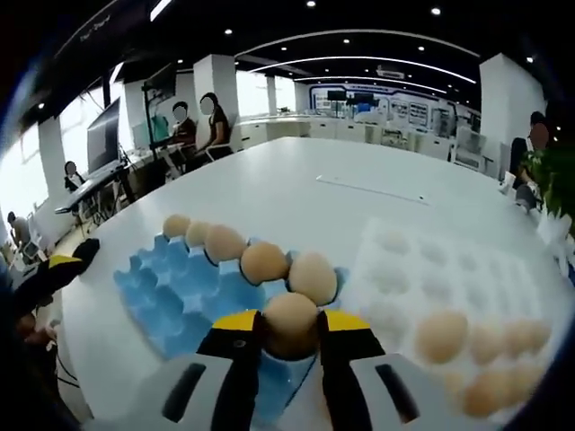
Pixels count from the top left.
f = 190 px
Q: What's the distance from my viewpoint to the blue tray at (170,295)? Answer in a sentence.
A: I'd estimate 0.14m.
Q: How much is the distance from the blue tray at (170,295) to the surface at (383,126)? Tell me briefly.
A: roughly 2.92m
Q: Estimate the camera's range to the surface at (213,88). Answer in a sentence.
A: The camera is 3.24m from the surface at (213,88).
Q: Looking at this photo, what's the depth of the surface at (227,285)? Tell me briefly.
A: 0.15m, roughly.
Q: Distance from the surface at (331,133) to the surface at (253,273)? Tell me briefly.
A: About 2.70m.
Q: At what distance from the camera does the surface at (331,133) appear? Answer in a sentence.
A: I'd say 2.44m.
Q: Looking at this photo, what's the depth of the surface at (383,126)? Answer in a sentence.
A: It's 2.23m away.
